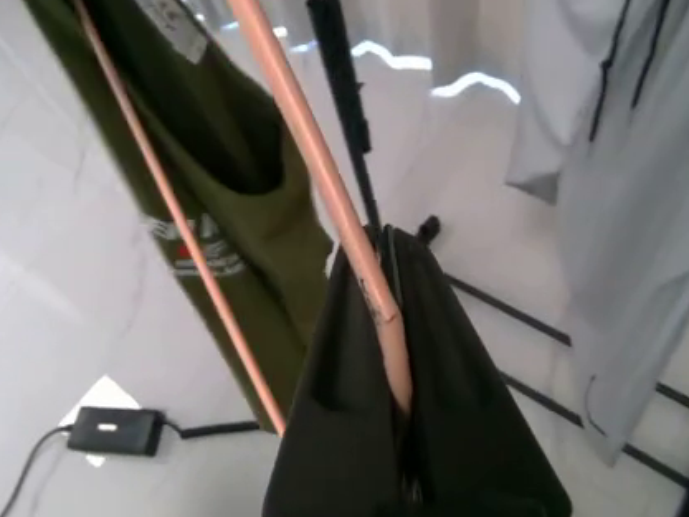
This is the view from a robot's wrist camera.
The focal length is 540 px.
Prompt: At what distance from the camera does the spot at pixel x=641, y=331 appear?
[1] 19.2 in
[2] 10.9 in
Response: [1]

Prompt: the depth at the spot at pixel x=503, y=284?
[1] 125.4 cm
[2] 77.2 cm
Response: [1]

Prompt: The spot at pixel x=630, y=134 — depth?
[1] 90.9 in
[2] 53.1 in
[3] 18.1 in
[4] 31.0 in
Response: [3]

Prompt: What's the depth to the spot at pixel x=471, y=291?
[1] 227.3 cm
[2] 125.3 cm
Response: [2]

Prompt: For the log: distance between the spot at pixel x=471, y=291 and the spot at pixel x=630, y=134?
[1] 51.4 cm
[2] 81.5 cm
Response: [2]

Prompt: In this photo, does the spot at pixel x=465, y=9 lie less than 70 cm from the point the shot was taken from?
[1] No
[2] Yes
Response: [1]

